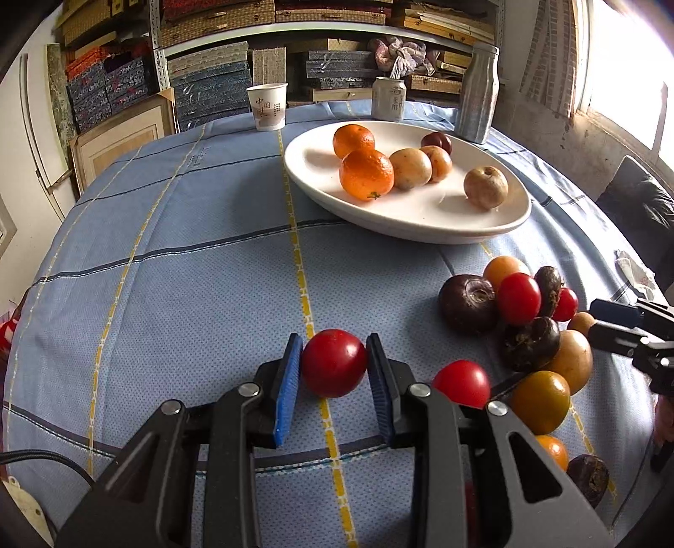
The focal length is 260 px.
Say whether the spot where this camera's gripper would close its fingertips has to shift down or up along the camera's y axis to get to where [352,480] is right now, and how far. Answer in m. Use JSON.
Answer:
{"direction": "down", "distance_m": 0.059}

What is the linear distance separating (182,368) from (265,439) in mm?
92

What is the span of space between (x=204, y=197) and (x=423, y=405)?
271mm

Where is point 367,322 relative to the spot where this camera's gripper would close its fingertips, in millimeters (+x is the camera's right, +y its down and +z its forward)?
(20, -9, 18)

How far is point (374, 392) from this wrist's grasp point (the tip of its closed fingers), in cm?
4.0

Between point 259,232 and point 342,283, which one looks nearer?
point 342,283

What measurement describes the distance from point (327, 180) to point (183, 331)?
18.5 centimetres

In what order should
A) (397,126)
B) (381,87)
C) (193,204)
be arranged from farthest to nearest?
(381,87) > (397,126) > (193,204)

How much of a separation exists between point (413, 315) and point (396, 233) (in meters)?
0.055

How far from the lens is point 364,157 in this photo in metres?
0.183

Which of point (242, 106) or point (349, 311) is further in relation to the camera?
point (242, 106)

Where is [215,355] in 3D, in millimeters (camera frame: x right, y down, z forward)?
(-68, 45, 133)

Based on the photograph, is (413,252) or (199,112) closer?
(413,252)

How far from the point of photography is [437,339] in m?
0.140

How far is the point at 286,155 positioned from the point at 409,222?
0.440 ft

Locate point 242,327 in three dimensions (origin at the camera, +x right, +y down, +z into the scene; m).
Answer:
(-0.054, 0.030, 0.146)

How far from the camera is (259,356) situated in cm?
13.4

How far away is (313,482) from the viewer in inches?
3.62

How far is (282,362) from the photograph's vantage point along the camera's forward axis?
0.095 meters

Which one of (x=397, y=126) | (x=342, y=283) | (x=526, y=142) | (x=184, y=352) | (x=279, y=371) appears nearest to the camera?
(x=279, y=371)

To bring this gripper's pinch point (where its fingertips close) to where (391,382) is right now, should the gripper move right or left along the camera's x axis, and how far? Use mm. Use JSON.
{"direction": "right", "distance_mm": 20}

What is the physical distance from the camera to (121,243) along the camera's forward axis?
197 mm

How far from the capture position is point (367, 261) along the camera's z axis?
18.0cm

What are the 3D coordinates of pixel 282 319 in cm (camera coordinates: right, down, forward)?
(-3.0, 2.5, 15.0)

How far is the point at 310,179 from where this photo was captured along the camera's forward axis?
0.232 metres

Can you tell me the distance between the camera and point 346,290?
164mm

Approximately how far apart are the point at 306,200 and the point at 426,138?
17.4 cm
